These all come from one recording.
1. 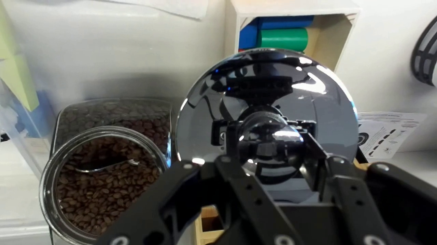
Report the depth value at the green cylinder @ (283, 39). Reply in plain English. 11.7 inches from the camera.
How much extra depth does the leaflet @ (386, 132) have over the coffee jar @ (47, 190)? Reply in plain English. My estimate is 9.8 inches.
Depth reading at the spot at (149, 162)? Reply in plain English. Looks like 11.8 inches.
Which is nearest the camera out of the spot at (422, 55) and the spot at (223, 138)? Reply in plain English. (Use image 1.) It's the spot at (223, 138).
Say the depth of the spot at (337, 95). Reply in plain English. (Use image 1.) I'd say 7.1 inches.
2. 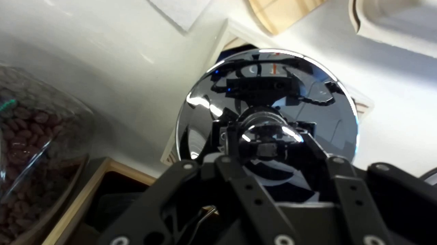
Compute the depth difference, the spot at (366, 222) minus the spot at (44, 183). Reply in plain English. Around -4.3 inches, I think.
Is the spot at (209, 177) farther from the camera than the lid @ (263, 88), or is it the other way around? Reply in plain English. The lid @ (263, 88) is further.
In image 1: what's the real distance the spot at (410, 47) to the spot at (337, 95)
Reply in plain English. Close to 11.5 inches.
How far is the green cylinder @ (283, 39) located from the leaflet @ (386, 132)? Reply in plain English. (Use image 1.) Somewhere around 13.8 inches.
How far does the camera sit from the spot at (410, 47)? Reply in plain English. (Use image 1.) 14.7 inches or so.
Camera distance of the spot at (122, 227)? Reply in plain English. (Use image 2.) Estimated at 3.2 inches.
